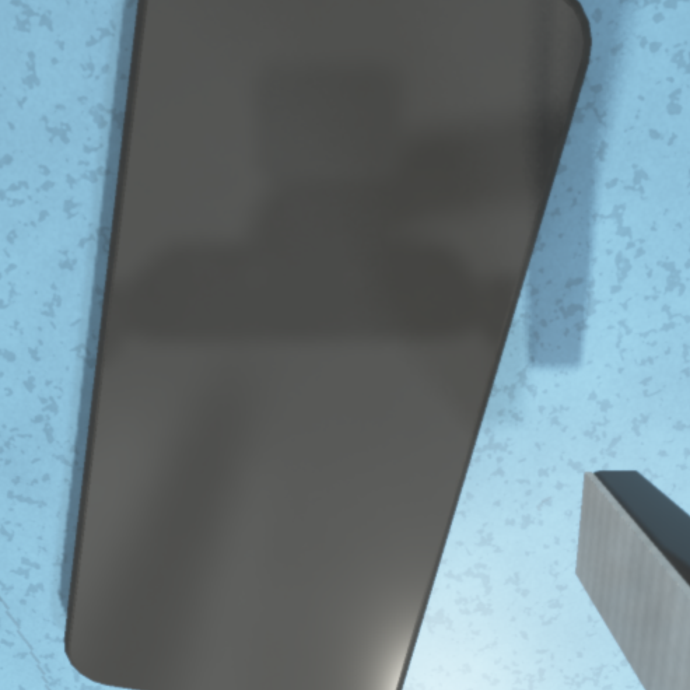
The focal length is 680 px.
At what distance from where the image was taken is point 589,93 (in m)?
0.12

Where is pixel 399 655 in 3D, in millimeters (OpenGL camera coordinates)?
(11, -65, -142)

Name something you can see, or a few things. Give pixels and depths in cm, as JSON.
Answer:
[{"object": "phone", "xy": [307, 311], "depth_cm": 12.0}]

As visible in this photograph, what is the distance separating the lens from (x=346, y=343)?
122 mm

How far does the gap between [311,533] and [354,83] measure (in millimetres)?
83

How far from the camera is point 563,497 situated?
14.2 cm

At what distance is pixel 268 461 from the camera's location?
0.13 m

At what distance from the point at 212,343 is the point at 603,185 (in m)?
0.08

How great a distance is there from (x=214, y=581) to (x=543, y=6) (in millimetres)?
119

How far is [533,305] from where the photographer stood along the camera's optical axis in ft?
0.42

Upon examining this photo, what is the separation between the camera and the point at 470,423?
127mm

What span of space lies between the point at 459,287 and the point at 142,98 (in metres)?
0.06

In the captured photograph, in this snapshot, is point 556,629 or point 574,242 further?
point 556,629

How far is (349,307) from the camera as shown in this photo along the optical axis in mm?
120

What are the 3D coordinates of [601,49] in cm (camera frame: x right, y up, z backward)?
(4.4, 5.0, -11.6)

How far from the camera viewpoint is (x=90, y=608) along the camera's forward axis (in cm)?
13.7
